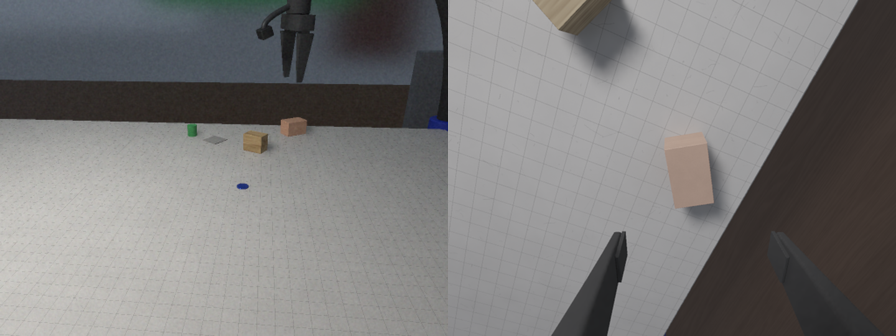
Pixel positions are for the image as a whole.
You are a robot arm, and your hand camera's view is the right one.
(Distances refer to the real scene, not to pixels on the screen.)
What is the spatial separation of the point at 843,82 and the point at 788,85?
84.7 cm

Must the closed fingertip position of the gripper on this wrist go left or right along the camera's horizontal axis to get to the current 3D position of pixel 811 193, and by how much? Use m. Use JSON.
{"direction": "right", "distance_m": 0.556}

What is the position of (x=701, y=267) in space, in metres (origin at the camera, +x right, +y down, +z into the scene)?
(0.037, 0.125, 0.328)

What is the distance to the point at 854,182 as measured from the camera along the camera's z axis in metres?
1.055

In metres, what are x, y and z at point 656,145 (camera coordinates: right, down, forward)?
(-0.016, -0.022, 0.268)

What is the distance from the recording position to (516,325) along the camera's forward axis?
1.188ft

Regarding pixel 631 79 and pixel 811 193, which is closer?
pixel 631 79

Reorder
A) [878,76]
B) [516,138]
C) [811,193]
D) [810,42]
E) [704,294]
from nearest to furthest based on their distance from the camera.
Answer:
[810,42] < [516,138] < [878,76] < [811,193] < [704,294]

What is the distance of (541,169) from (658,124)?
13.2 cm

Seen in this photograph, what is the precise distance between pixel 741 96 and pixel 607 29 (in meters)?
0.134

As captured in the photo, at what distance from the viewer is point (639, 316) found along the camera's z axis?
0.359m

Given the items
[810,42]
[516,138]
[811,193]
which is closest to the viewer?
[810,42]

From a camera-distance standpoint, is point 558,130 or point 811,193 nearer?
point 558,130

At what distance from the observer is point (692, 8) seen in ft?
0.730

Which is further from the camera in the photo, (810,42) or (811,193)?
(811,193)

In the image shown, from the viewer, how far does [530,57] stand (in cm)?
23.5

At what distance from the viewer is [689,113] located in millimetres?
256

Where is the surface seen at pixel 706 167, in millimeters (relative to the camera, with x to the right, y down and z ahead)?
(31, 0, 235)

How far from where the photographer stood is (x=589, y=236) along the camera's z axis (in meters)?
0.308

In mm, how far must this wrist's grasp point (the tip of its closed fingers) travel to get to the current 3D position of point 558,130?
196

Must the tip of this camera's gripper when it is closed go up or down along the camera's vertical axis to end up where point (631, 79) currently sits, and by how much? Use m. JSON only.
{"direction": "up", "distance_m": 0.118}

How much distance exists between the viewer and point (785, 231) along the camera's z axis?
44.83 inches

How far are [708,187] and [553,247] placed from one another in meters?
0.205

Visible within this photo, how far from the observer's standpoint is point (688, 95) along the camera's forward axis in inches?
9.82

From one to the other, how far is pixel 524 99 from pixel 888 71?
1123mm

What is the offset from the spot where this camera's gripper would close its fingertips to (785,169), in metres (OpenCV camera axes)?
(0.430, -0.028, 0.901)

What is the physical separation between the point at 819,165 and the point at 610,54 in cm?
101.3
